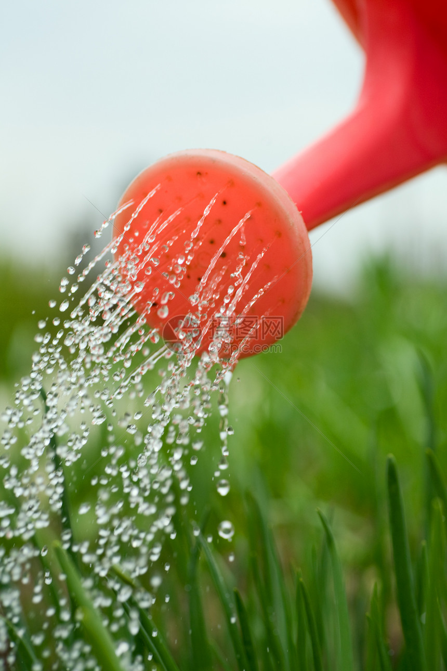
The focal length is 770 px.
pixel (x=284, y=253) camera distance: 312 mm.
the red plastic nozzle @ (x=212, y=252) camera distance: 322 mm.
pixel (x=288, y=174) camera distance: 350 mm.
pixel (x=221, y=209) camera distance: 311 mm.
pixel (x=371, y=102) camera distance: 387 mm.
straight-line distance pixel (x=284, y=253) to the red plastic nozzle @ (x=212, y=252): 31 mm.
